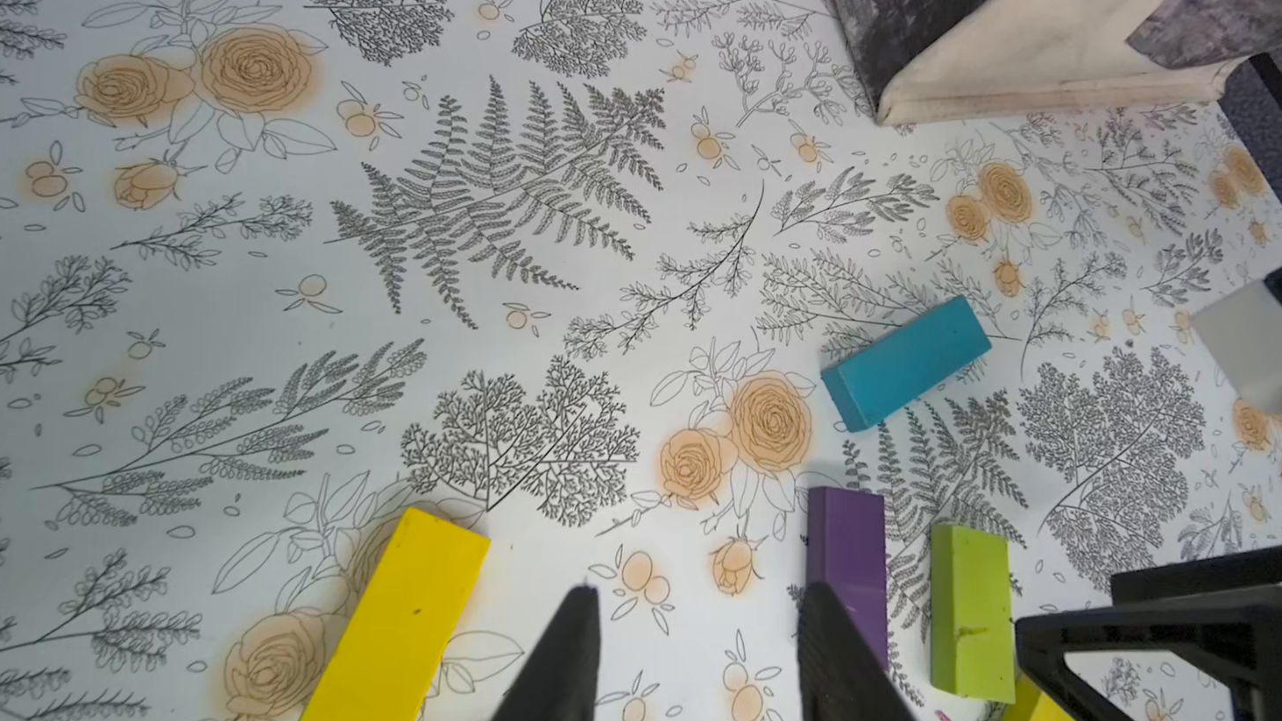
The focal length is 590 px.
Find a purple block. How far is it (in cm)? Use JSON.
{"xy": [848, 515], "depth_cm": 24.2}
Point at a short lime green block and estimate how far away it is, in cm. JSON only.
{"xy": [971, 555], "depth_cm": 25.4}
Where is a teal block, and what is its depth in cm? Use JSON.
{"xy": [888, 373], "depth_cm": 27.2}
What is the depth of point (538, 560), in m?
0.213
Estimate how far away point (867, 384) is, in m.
0.266
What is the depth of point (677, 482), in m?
0.238
